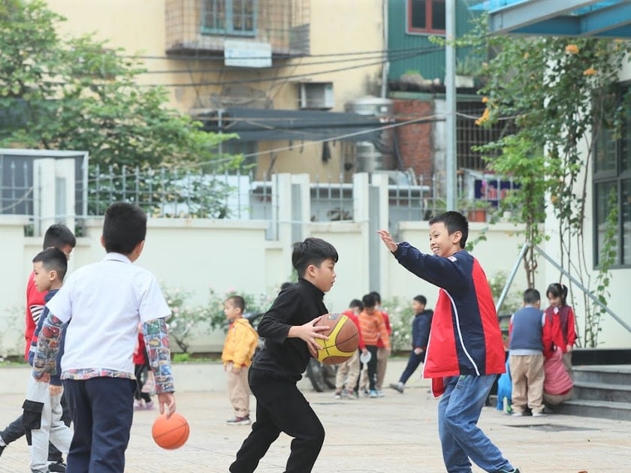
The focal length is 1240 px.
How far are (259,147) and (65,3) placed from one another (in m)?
5.94

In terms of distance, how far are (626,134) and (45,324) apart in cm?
1168

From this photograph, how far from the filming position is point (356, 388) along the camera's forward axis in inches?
710

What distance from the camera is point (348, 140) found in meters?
31.3

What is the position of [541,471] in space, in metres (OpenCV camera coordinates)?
(1.67, 1.74, 9.12)

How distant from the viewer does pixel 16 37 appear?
994 inches

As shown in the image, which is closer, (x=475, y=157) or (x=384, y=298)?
(x=384, y=298)

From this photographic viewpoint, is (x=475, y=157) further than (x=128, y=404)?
Yes

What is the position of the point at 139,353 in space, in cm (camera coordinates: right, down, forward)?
(-217, 144, 1541)

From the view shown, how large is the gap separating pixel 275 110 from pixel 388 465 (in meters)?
21.7

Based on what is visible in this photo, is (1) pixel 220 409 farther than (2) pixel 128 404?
Yes

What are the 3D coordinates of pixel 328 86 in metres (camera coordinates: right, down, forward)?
(0.34, -3.85, 31.92)

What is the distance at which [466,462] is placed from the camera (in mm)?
7664

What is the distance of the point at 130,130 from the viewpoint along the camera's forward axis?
24779 mm

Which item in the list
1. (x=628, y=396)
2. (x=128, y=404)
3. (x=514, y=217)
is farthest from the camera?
(x=514, y=217)

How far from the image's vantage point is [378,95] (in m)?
32.3

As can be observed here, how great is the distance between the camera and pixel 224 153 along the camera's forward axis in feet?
100

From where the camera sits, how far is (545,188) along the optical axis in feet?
54.4

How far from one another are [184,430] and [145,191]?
1493 cm

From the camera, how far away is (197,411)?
15.8m

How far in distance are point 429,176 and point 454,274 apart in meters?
24.4

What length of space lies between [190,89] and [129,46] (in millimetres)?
1886

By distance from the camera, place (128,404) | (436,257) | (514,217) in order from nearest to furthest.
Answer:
(128,404) < (436,257) < (514,217)
